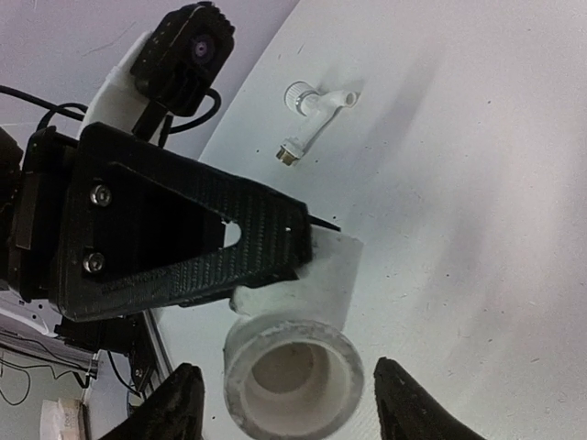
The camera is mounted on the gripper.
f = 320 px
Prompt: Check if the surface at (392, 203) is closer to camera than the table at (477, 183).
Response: no

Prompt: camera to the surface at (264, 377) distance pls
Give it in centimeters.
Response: Approximately 9.2 cm.

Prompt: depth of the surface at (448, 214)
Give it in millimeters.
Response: Roughly 203 mm from the viewpoint.

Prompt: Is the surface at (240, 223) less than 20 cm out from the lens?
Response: yes

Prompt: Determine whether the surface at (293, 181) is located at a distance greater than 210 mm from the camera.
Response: yes

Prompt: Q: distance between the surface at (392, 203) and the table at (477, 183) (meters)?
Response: Approximately 0.071 m.

